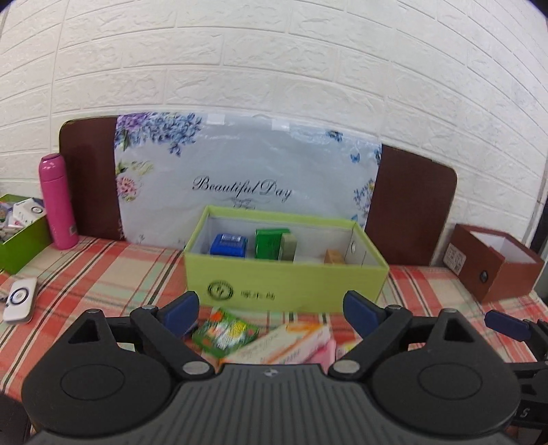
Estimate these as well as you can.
If I drew a straight line from pixel (459, 150) to pixel (452, 168), how long would it be, in cm? -> About 5.7 cm.
Along the viewing direction, how far away is pixel (452, 168), in cm? -> About 43.1 cm.
which one is more distant pixel (449, 218) or pixel (395, 124) -> Pixel (449, 218).
is the camera less than 34 cm away from pixel (400, 175)
Return a boolean. -> False
Estimate how far from the lens pixel (459, 150) is. (in cm) -> About 43.1 cm.
What depth would a depth sensor at the camera report for pixel (244, 119), in cm? -> About 39.0 cm.
Depth estimate for pixel (405, 103), please. (in cm) -> About 39.3 cm.
